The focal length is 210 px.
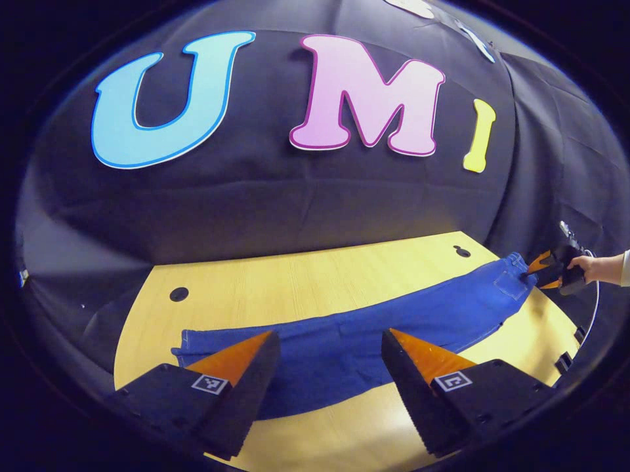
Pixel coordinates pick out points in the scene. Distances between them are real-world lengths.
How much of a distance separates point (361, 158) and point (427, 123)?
0.686 ft

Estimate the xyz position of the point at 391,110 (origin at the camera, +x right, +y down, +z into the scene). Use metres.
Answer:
(0.160, -0.313, 0.358)

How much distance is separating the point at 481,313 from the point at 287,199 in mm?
529

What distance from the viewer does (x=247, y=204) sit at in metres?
0.434

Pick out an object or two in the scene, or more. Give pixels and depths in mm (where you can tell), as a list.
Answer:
- yellow wooden table (302, 275): 491 mm
- waist (516, 271)

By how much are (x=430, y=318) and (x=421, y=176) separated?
1.314 ft

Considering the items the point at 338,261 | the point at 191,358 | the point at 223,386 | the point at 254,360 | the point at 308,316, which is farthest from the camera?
the point at 338,261

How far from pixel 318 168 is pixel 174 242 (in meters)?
0.402

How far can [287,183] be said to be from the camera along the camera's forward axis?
0.428 meters

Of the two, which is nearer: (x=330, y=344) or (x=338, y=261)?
(x=330, y=344)

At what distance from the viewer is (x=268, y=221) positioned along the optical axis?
474 mm

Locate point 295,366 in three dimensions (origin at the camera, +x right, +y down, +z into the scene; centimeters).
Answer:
(-3.5, 23.4, 27.3)

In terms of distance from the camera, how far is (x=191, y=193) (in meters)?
0.384

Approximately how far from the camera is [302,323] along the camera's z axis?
356mm

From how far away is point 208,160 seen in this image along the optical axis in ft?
1.155

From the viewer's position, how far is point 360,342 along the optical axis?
1.031ft

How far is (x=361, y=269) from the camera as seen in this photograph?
20.04 inches

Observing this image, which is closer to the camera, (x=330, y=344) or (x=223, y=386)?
(x=223, y=386)
